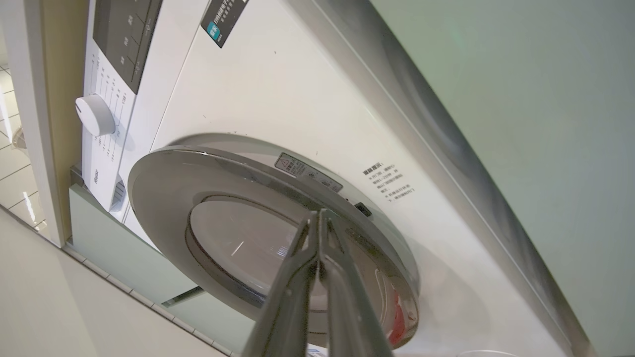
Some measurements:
> How far does point (238, 108) lie from the point of view of this shot? I need it in inches.
9.2
> Check which of the white round knob at (94, 115) and point (70, 124) is farther from the camera.
point (70, 124)
> Out of point (536, 277) and point (146, 15), which is closer in?
point (146, 15)
